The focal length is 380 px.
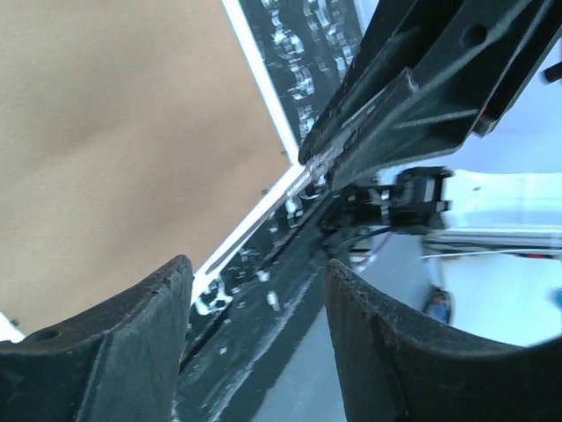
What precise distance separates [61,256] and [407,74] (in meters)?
0.23

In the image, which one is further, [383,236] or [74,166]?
[383,236]

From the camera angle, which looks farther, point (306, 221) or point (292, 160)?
point (306, 221)

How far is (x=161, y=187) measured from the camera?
309 mm

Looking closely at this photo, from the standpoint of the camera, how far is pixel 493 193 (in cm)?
47.0

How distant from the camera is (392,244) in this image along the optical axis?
2.424ft

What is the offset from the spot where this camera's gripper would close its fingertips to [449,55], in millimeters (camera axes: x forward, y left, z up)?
(4, -76, 80)

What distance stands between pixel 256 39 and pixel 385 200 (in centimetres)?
27.6

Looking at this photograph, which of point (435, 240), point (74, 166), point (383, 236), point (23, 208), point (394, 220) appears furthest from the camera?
point (435, 240)

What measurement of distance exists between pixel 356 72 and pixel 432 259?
850 mm

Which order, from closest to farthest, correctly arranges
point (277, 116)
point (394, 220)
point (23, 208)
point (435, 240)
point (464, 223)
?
point (23, 208) < point (277, 116) < point (464, 223) < point (394, 220) < point (435, 240)

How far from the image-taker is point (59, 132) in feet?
0.81

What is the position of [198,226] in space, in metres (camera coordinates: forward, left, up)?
(0.340, 0.074, -0.014)

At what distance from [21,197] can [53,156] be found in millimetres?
34

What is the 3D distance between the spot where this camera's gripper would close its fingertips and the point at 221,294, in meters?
0.25

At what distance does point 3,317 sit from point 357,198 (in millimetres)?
461

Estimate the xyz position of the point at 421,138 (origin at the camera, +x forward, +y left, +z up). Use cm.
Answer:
(19.3, -7.0, 3.6)

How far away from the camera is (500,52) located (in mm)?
165

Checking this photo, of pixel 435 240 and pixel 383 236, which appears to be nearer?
pixel 383 236

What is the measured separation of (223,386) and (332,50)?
0.48 m

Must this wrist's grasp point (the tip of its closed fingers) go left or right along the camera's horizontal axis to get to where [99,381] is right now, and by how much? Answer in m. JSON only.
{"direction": "left", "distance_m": 0.020}

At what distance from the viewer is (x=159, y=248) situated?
0.31 m

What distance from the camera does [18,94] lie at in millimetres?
228

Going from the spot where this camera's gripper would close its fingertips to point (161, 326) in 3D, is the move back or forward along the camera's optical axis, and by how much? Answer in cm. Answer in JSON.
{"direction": "back", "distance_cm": 5.2}

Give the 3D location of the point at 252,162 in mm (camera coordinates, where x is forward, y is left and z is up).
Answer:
(398, 30, 51)

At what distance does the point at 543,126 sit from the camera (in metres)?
0.69

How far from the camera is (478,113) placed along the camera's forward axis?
0.18 meters
